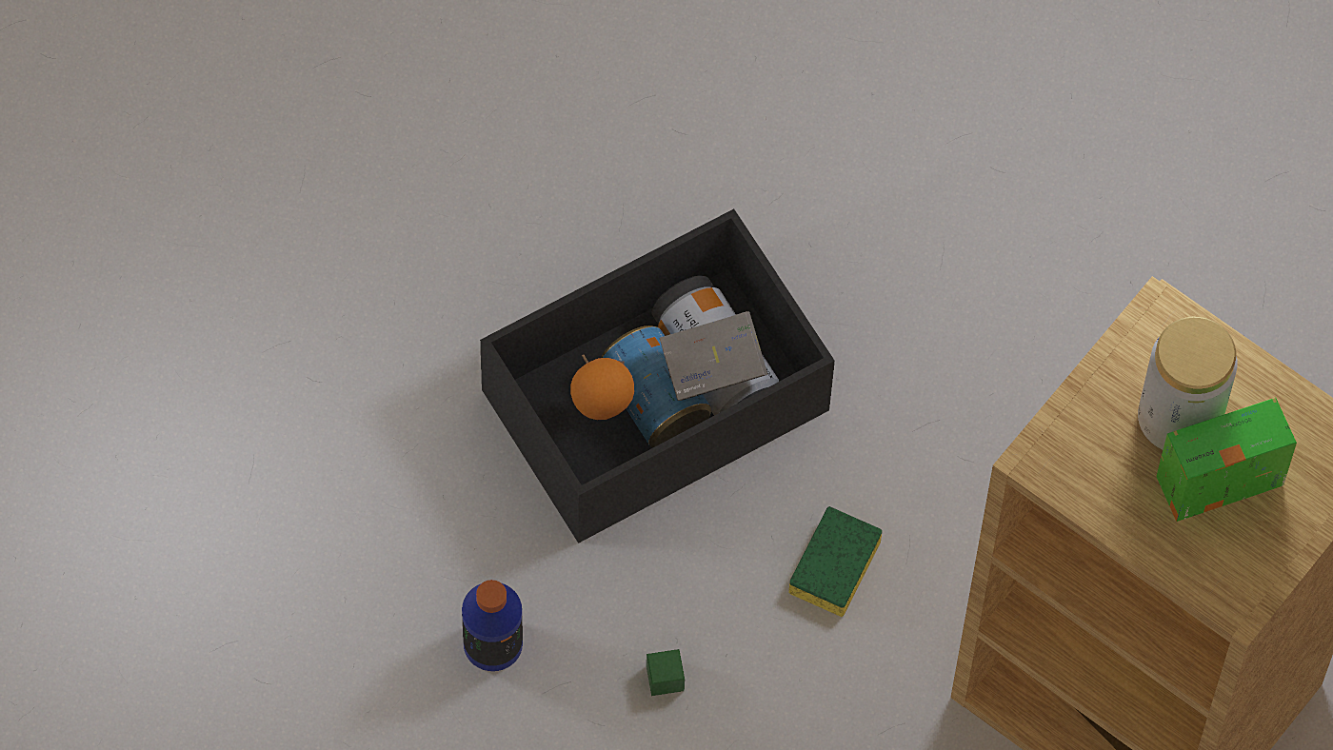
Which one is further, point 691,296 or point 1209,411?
point 691,296

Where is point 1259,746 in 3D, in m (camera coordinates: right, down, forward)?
(0.586, 0.368, 5.120)

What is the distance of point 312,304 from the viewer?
540.1cm

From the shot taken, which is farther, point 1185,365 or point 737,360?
point 737,360

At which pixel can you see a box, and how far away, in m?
(1225, 459), 4.613 m

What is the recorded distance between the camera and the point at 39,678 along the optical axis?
521.6 centimetres

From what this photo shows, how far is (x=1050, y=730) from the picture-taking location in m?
5.19

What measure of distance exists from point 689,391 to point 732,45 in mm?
476

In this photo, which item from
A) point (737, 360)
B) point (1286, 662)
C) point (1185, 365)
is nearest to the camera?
point (1185, 365)

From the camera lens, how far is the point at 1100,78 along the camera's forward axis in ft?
18.15

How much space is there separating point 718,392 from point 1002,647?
0.45m

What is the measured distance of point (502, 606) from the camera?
512.6 cm

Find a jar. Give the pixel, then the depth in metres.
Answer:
[1186,377], 4.597 metres

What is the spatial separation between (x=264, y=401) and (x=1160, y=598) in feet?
3.36

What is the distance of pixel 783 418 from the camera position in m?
5.31

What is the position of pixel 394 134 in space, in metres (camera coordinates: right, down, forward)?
(-0.288, -0.255, 5.489)

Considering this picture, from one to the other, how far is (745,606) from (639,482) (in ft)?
0.55

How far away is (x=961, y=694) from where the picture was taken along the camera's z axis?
17.054 ft

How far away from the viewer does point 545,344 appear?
5330mm
